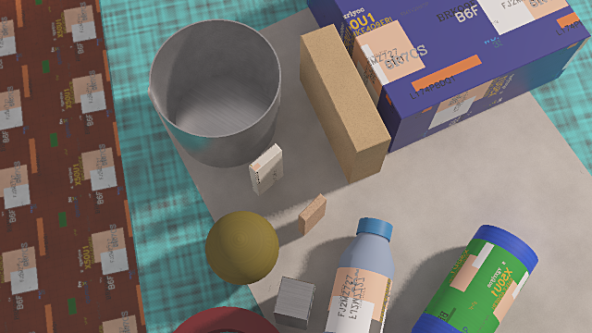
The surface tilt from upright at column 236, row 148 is 4 degrees.
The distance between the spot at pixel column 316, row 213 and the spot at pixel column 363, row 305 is 3.5 inches.
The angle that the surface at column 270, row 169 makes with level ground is 90 degrees.
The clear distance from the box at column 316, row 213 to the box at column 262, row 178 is 1.8 inches.
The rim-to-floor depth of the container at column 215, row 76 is 3.5 inches.
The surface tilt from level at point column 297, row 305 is 0 degrees.
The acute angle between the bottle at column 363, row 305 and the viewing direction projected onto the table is 14 degrees.
